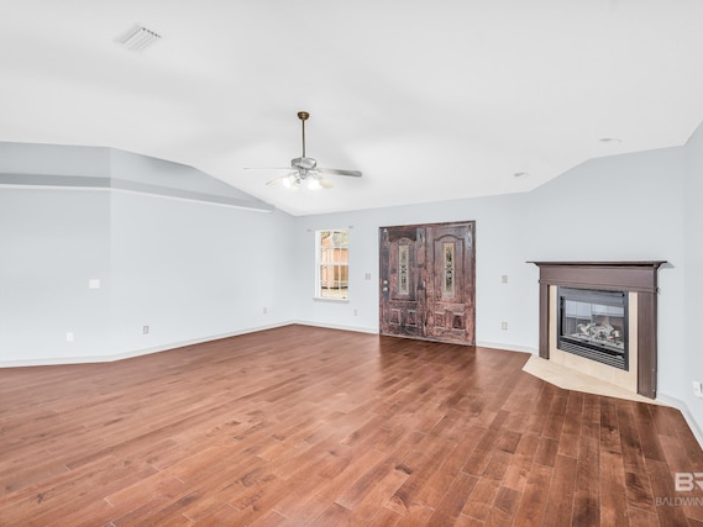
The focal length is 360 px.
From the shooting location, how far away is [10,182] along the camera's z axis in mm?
4632

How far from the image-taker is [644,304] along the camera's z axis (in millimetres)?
3608

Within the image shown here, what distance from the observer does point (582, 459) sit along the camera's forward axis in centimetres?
242

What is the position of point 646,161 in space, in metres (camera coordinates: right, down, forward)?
(3.25, -1.13, 3.81)

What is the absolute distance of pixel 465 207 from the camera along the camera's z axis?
19.3 feet

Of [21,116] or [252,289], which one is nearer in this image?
[21,116]

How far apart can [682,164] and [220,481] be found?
16.5 feet

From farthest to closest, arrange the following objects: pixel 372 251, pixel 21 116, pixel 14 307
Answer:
pixel 372 251
pixel 14 307
pixel 21 116

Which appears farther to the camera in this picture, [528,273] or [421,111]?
[528,273]

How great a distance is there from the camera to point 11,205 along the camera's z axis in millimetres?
4784

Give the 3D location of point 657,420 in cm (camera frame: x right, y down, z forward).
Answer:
(269, 138, 304)

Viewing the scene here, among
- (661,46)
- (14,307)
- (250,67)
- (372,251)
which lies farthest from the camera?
(372,251)

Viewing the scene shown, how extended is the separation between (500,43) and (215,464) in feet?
11.1

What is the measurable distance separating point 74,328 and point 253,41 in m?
4.62

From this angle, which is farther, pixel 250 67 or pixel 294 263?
pixel 294 263

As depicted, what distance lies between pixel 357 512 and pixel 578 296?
3832 millimetres

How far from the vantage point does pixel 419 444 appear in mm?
2670

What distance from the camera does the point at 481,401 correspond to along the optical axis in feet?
11.5

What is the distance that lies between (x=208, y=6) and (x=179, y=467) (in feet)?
9.91

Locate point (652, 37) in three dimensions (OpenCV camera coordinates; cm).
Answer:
(174, -131, 200)

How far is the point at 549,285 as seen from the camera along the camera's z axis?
15.6 ft

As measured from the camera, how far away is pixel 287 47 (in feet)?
8.85

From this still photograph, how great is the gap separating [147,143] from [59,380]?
3.10 metres
